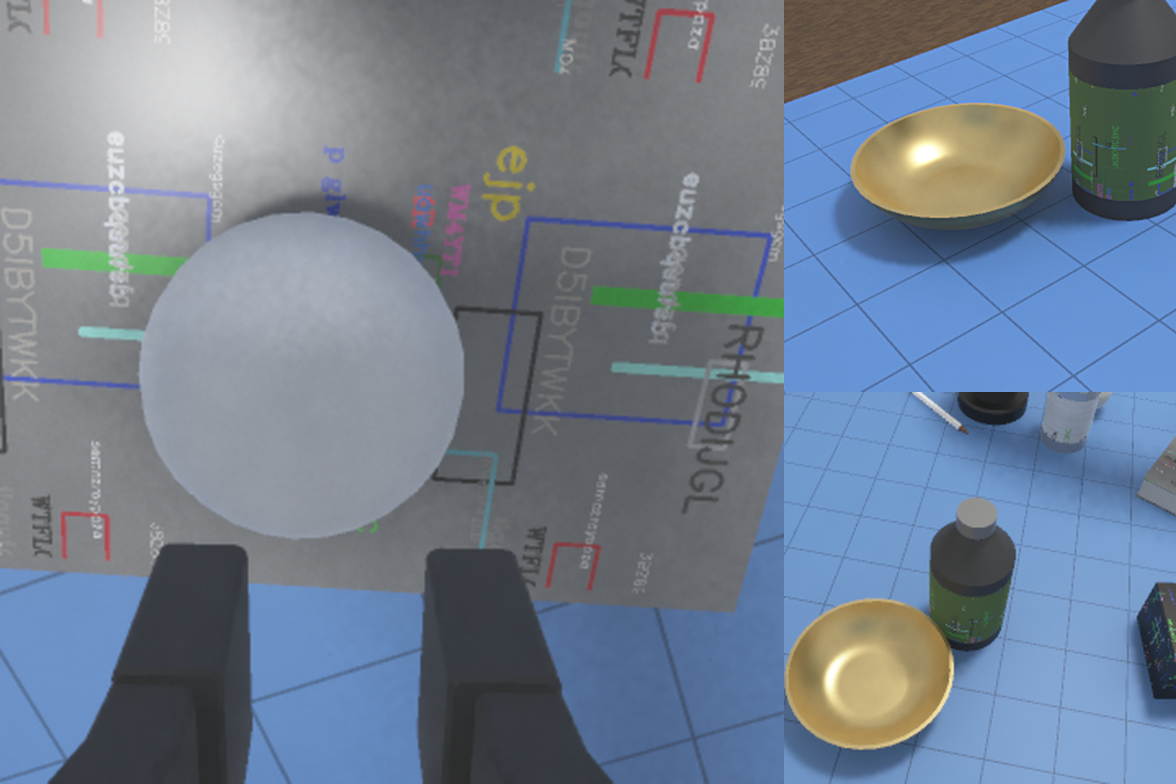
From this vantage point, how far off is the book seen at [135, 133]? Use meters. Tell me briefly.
0.166 m, roughly.
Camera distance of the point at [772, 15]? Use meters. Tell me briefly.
Roughly 0.169 m.
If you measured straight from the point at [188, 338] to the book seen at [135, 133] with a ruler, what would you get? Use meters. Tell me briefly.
0.056 m
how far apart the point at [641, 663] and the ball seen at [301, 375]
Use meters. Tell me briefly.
Best guess: 0.170 m.
